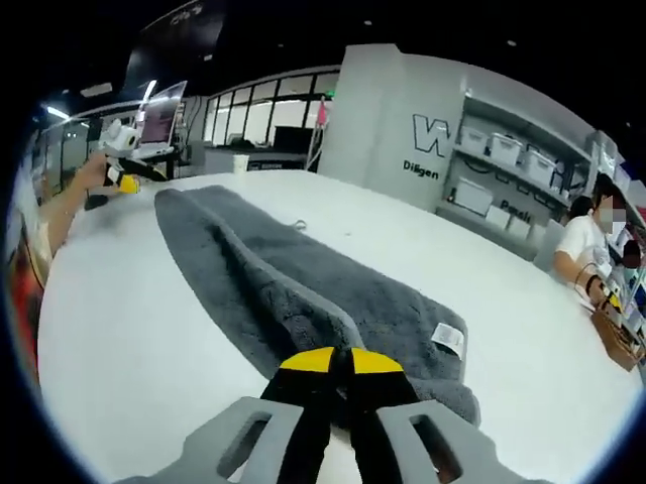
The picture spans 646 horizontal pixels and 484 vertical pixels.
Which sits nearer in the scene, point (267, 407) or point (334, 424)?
point (267, 407)

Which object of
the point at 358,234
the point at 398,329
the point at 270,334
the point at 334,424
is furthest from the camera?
the point at 358,234

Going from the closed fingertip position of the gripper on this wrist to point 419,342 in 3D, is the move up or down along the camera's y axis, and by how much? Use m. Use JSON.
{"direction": "down", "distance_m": 0.045}

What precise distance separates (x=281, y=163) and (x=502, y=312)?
2.723 meters

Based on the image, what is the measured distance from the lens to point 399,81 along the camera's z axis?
1.960 metres

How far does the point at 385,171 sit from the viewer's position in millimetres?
2517

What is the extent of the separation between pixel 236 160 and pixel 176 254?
678 millimetres

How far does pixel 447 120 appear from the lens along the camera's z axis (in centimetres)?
189.9

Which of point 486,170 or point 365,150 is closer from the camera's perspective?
point 486,170

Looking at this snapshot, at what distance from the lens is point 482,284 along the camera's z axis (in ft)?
1.238

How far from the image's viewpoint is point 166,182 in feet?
1.953

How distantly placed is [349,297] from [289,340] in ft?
0.362

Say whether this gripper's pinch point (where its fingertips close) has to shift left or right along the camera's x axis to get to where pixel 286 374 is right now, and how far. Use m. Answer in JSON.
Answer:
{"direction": "left", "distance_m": 0.033}

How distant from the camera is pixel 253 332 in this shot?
0.183 meters

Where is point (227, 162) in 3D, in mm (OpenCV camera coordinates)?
(-1249, -1043, 2132)

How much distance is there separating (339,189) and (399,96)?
218.0 centimetres

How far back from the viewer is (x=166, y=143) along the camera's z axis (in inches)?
18.34

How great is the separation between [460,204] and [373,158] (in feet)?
4.027

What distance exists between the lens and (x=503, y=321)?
272 millimetres

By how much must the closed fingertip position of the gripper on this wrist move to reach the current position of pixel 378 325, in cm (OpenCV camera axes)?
(3.8, 2.7, 9.9)

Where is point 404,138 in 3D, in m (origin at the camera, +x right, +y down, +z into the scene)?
(0.856, -1.381, 2.254)

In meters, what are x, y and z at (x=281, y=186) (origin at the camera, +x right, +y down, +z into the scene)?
(-0.196, -0.242, 0.748)

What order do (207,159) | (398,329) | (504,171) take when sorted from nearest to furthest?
(398,329)
(504,171)
(207,159)

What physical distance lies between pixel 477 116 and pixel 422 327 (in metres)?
2.609

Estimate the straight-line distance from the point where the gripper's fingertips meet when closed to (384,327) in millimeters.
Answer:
111

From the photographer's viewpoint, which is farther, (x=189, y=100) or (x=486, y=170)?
(x=189, y=100)

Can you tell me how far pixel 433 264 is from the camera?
0.410m
